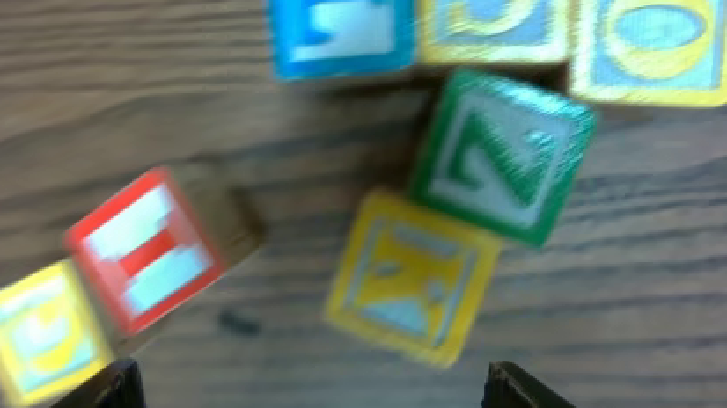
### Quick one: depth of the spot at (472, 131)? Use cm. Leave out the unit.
11.7

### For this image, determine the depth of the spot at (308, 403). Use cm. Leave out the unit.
16.0

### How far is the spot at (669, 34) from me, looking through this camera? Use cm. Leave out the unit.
11.2

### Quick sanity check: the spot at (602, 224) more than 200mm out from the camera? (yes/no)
no

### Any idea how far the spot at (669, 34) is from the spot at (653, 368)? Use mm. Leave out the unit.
83

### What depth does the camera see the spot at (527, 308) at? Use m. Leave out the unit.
0.151

